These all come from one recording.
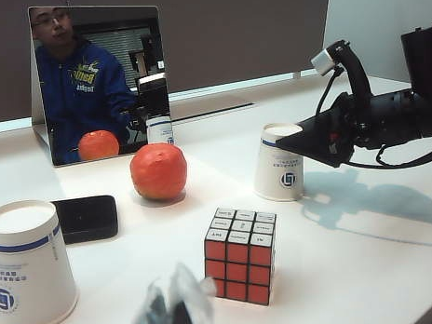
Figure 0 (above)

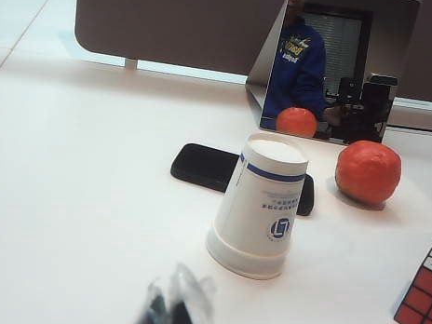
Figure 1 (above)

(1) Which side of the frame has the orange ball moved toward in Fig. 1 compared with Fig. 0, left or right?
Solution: right
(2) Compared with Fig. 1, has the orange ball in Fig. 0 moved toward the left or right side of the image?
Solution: left
